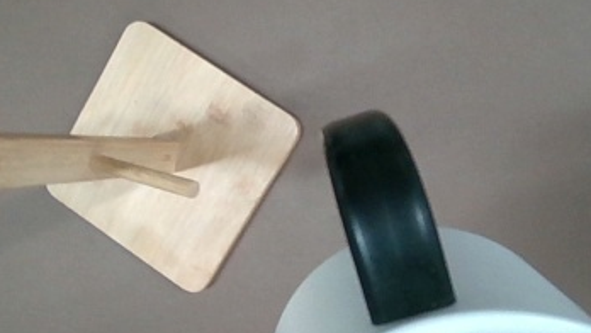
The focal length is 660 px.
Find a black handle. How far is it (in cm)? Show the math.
Position in the image: (391, 233)
Edge pixels: (356, 114), (415, 315)
Span in pixels = sqrt((415 - 356)^2 + (315 - 114)^2) = 209 px
Real span ≈ 3.9 cm
Distance from the camera = focal length * real span / span in pixels = 660 * 3.9 / 209 = 12.3 cm
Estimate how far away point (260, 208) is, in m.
0.51
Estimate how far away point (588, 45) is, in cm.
45.0
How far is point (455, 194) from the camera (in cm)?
47.9
